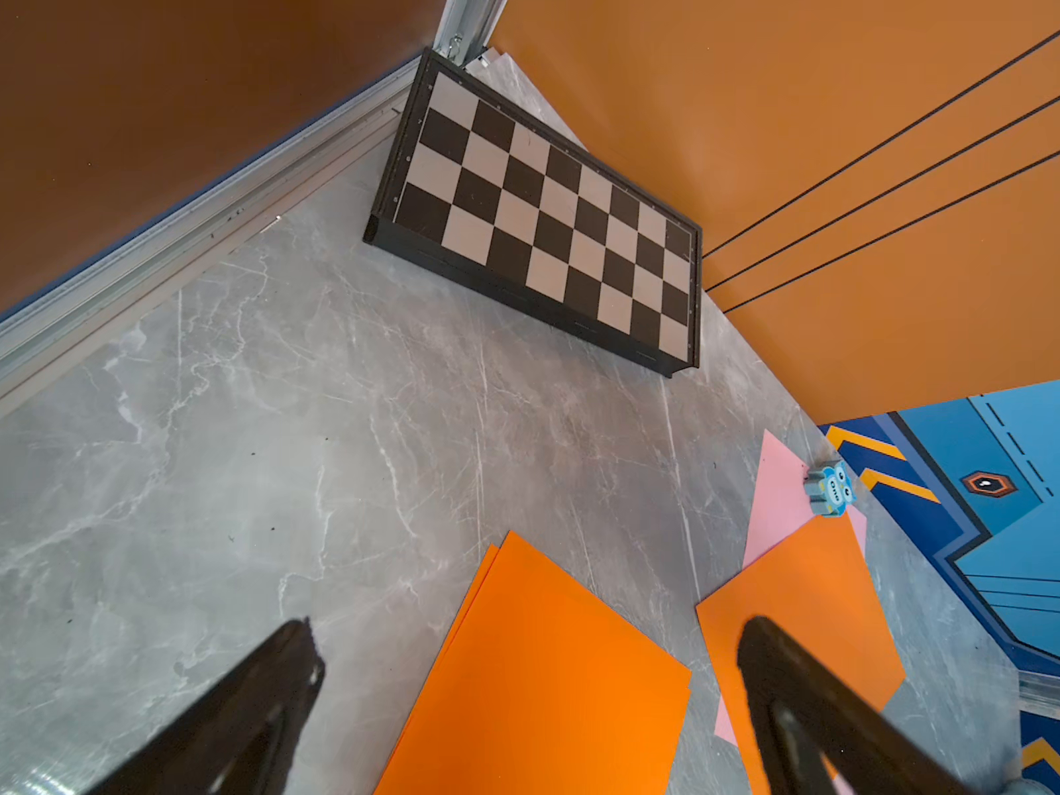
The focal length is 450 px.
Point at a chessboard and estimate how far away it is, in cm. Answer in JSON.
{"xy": [498, 205], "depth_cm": 35.6}
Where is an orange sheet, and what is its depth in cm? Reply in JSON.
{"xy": [551, 705], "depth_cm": 32.4}
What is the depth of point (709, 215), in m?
0.48
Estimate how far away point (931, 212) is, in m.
0.38
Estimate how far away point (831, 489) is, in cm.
52.5
